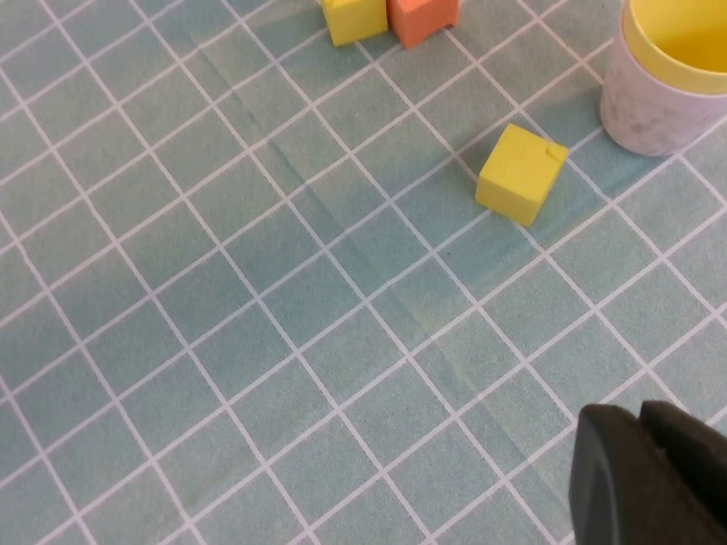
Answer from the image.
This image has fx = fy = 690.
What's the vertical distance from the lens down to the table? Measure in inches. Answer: 14.5 inches
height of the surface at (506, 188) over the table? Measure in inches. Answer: 1.4 inches
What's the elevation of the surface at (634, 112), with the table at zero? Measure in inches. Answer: 1.9 inches
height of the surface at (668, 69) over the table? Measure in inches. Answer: 3.6 inches
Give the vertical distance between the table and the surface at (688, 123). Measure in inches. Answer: 2.1 inches
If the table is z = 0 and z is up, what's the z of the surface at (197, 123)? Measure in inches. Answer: 0.0 inches
